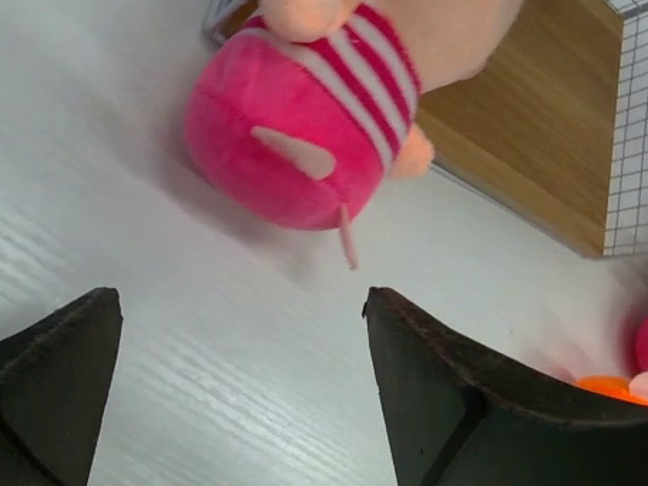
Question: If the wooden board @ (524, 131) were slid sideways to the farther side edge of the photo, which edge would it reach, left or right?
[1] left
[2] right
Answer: [1]

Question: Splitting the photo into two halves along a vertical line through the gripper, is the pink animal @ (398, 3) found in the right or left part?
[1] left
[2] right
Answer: [2]

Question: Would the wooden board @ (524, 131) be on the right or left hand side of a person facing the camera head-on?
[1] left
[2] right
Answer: [1]

